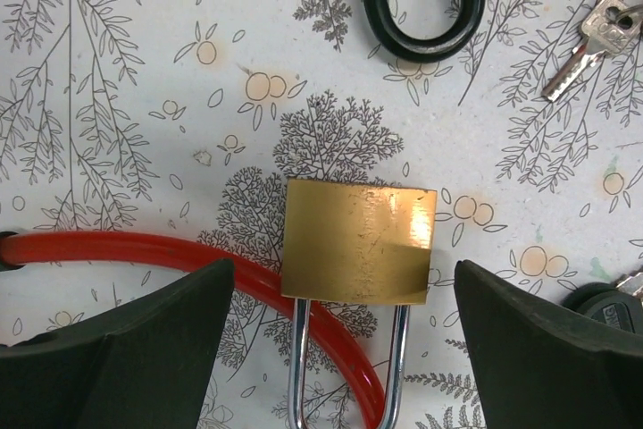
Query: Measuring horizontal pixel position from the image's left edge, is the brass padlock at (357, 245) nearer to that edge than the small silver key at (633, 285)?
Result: yes
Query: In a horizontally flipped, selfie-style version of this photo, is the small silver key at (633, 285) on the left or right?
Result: left
